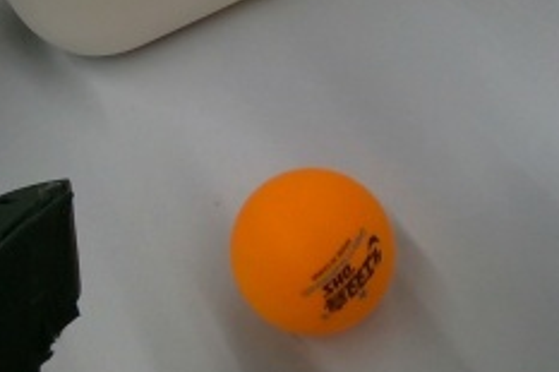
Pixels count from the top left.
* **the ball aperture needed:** 3.8 cm
